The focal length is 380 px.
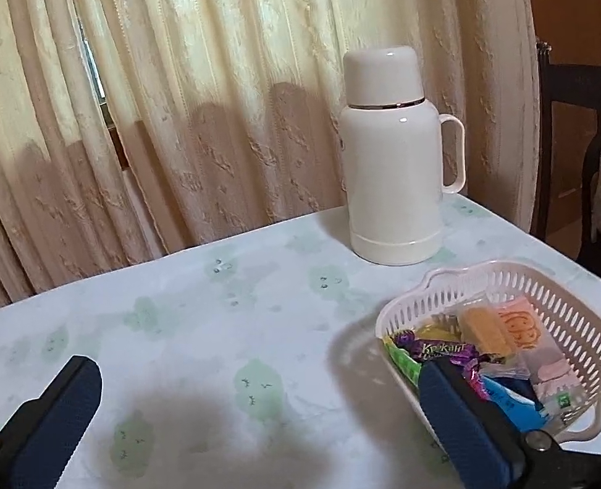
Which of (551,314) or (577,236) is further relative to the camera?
(577,236)

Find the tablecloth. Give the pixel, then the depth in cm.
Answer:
[230, 324], 39.7 cm

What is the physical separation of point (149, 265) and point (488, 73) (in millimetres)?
1107

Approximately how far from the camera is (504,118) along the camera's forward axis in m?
1.054

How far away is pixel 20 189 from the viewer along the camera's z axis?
75.6cm

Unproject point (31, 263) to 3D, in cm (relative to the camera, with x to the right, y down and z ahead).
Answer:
(-67.3, 4.5, 78.6)

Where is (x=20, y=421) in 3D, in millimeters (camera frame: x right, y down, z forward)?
(-64, 42, 64)

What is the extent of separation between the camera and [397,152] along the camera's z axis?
1.270ft

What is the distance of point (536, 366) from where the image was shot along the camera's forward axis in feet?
0.731

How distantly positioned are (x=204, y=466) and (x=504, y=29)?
1.276 metres

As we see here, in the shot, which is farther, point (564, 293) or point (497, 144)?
point (497, 144)

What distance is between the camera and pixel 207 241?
0.912 meters

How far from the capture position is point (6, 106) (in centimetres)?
67.7

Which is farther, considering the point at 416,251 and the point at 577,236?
the point at 577,236

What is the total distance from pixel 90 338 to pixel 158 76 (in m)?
0.561

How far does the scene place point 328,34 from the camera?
31.93 inches

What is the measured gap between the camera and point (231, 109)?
0.881 metres

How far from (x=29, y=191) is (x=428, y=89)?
3.691 ft

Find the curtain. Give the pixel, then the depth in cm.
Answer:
[138, 46], 66.0 cm
